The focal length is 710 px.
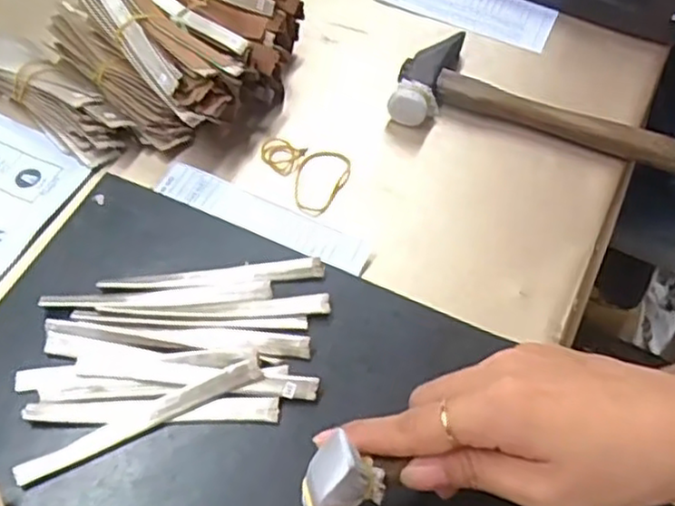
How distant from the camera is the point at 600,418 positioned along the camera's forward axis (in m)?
0.269

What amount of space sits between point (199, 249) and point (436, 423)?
0.612 ft

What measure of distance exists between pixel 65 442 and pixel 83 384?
30 mm

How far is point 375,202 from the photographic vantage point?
1.531 ft

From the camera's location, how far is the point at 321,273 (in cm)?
40.3

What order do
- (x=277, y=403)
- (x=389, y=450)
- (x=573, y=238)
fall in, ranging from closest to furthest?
(x=389, y=450), (x=277, y=403), (x=573, y=238)

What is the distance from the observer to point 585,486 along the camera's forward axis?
10.55 inches

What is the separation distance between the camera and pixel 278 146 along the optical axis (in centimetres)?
48.5

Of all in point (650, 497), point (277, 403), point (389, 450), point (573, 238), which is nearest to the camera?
point (650, 497)

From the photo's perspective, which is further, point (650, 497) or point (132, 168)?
point (132, 168)

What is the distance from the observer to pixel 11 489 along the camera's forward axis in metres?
0.330

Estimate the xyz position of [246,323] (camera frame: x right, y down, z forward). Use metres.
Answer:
(-0.049, 0.038, 0.382)

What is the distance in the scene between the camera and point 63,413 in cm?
35.1

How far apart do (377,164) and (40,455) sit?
0.274m

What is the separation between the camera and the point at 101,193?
1.404ft

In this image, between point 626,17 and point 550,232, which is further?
point 626,17

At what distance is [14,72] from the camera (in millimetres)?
475

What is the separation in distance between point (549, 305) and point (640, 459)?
0.558 feet

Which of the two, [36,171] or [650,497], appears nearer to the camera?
[650,497]

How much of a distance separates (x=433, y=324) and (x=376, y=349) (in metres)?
0.036

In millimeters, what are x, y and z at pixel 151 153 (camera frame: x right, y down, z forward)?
(-123, -66, 473)

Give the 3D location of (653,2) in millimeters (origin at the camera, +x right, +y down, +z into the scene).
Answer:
(246, -195, 554)

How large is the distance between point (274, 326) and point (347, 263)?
0.079 metres
